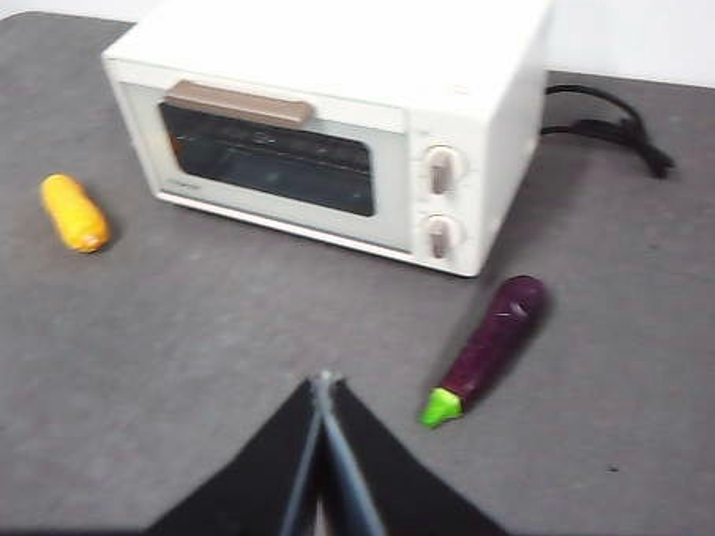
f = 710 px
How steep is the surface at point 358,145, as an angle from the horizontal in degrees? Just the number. 86
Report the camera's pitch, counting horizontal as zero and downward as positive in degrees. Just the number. 48
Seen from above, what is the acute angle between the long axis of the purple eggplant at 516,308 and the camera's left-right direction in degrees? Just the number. 55
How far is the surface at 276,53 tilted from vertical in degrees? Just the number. 89
